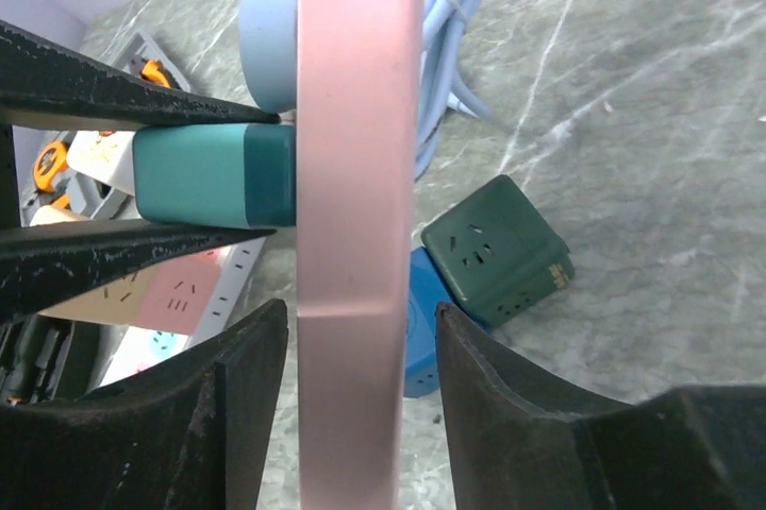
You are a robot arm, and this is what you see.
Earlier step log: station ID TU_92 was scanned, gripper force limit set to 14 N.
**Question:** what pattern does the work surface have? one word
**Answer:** Marbled

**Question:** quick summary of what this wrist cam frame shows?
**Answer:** Black gripper fingers and a long pink bar are over a grey veined surface, with colorful cube-shaped socket adapters, a bundled light blue cable and some orange-handled tools around them.

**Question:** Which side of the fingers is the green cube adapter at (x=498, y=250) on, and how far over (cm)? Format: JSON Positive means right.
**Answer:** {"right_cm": 6.5}

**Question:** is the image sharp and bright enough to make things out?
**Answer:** Yes, it's evenly lit and mostly sharp enough to see things clearly.

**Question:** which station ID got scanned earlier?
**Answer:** Station TU_92

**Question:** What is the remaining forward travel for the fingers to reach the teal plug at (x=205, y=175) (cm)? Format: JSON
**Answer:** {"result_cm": 0.8}

